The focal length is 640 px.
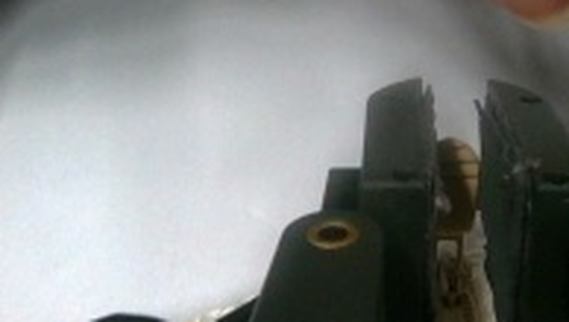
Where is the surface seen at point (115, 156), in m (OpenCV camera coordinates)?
(-0.034, -0.001, 0.138)

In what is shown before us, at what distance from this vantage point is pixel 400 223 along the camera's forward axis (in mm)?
71

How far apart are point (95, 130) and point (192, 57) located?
2.5 centimetres

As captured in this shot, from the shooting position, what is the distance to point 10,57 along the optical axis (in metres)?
0.152

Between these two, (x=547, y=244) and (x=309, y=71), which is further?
(x=309, y=71)

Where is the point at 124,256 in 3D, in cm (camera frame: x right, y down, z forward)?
(-3.0, 1.8, 12.9)

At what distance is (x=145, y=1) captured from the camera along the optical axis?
152 mm

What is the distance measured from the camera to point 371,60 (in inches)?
5.41

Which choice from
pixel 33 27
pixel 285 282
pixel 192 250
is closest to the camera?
pixel 285 282

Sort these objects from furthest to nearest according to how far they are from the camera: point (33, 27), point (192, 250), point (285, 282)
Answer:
point (33, 27) → point (192, 250) → point (285, 282)

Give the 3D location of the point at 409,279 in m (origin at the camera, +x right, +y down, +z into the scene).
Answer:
(0.014, 0.013, 0.071)

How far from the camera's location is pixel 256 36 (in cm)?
14.4

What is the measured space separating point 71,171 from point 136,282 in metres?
0.028

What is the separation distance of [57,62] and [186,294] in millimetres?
62

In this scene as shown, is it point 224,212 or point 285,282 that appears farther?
point 224,212

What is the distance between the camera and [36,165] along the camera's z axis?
0.139 meters

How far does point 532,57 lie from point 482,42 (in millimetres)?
11

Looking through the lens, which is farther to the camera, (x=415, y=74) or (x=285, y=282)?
(x=415, y=74)

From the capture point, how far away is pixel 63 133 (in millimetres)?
142

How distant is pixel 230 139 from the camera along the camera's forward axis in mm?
135

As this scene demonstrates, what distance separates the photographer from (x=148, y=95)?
142 millimetres

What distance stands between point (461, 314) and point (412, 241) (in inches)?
1.44

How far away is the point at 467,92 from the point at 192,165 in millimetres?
59
